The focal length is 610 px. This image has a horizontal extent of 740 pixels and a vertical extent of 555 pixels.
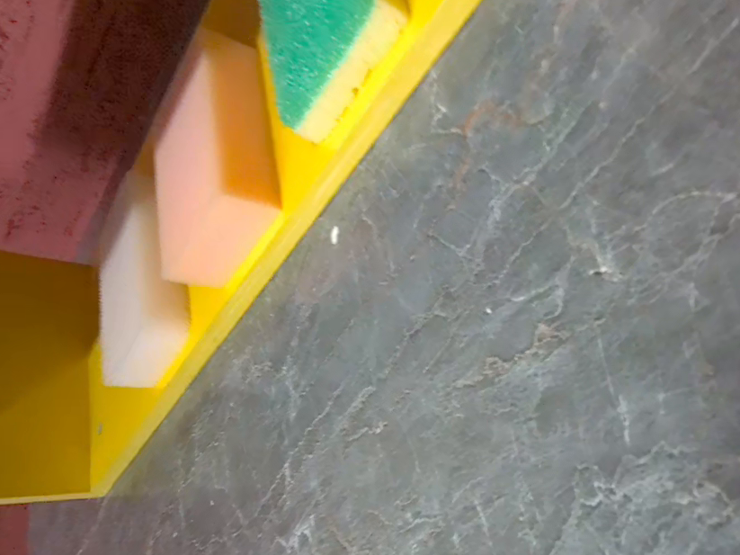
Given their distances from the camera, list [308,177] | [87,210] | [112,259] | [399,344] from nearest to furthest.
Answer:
[399,344] → [308,177] → [112,259] → [87,210]

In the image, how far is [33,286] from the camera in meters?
0.602

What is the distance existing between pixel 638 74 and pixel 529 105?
0.138ft

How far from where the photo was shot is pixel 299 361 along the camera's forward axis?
306 mm

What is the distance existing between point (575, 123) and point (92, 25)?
1.633 feet

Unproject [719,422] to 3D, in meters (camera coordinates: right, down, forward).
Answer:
(0.082, 0.032, 0.126)

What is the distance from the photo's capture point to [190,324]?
0.395 metres

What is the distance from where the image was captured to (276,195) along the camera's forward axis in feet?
1.021

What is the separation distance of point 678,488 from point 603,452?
0.024 meters

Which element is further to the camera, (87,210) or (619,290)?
(87,210)

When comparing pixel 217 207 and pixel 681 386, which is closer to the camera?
pixel 681 386

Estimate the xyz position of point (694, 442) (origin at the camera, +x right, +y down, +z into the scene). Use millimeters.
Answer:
(78, 37, 130)

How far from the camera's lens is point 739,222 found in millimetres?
130

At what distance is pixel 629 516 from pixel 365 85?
0.188m

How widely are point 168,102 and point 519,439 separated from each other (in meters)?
0.277

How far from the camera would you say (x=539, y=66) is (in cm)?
19.7

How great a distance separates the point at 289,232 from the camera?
0.315 metres

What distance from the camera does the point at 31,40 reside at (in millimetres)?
582

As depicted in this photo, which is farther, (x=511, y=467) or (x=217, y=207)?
(x=217, y=207)

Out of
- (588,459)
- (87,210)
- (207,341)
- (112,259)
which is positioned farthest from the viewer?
(87,210)

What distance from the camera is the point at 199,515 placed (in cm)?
38.2

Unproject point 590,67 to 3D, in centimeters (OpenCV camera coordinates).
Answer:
(6.7, -5.9, 17.8)

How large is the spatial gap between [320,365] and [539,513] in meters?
0.142
